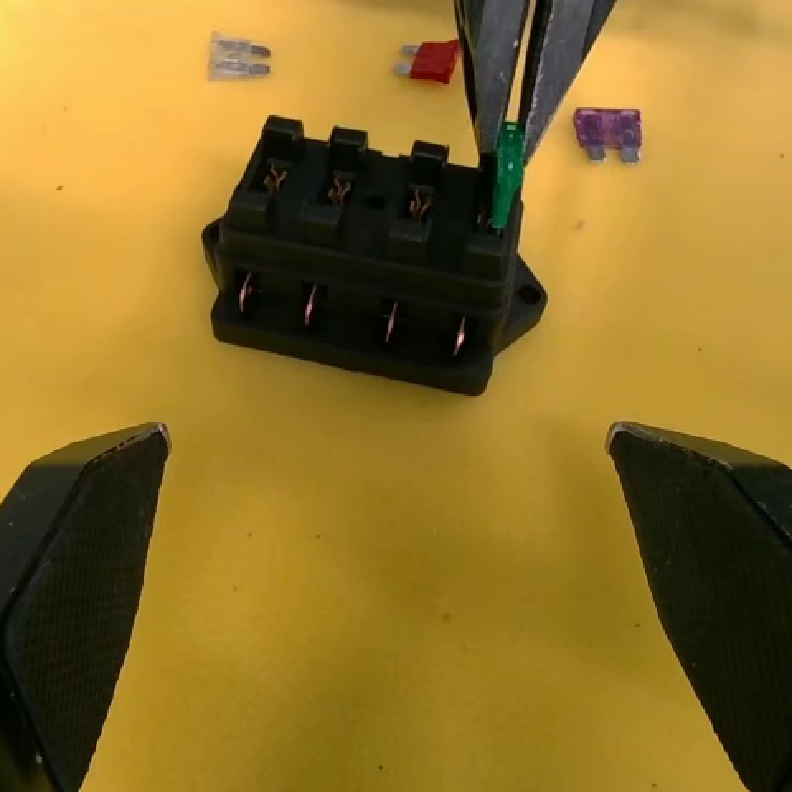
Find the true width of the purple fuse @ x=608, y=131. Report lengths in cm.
2.0 centimeters
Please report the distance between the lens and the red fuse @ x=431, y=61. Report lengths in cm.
20.8 centimeters
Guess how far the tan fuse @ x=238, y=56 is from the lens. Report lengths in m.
0.212 meters
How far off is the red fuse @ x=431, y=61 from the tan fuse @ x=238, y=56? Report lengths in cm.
6.3 centimeters
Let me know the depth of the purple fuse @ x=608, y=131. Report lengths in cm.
19.3 centimeters
